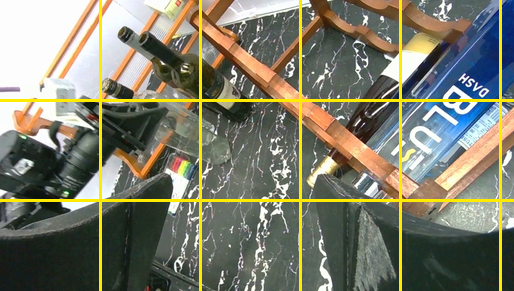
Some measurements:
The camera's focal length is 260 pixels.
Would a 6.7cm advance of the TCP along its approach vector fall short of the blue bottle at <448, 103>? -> yes
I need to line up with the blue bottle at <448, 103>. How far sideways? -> right: 20.7cm
